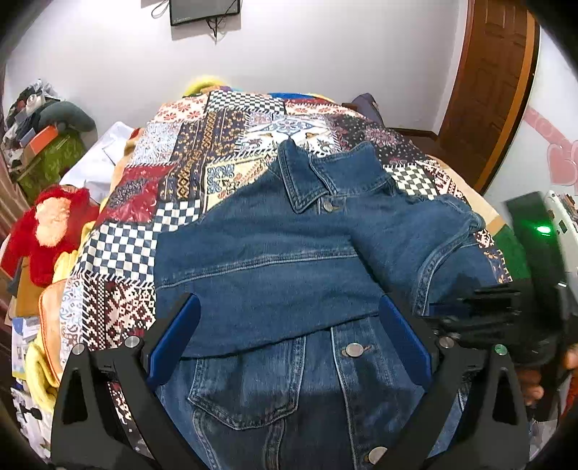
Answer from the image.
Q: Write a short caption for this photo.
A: A gripper's view of denim clothes spread on a patterned bed.
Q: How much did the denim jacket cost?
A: Can't tell from the photo.
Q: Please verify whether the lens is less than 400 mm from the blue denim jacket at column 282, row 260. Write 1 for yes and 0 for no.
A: 1
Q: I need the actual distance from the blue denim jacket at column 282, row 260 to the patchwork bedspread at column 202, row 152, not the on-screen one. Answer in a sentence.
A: In the real scene, the blue denim jacket at column 282, row 260 and the patchwork bedspread at column 202, row 152 are separated by 322 mm, point to point.
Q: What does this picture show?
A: Denim clothing is laid out on a bed with a patchwork-patterned cover, with black and blue gripper fingers in the foreground, a second robotic-looking device on the right, and a wooden door behind.
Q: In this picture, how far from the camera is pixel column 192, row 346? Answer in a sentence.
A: The distance between the lens and pixel column 192, row 346 is 211 mm.
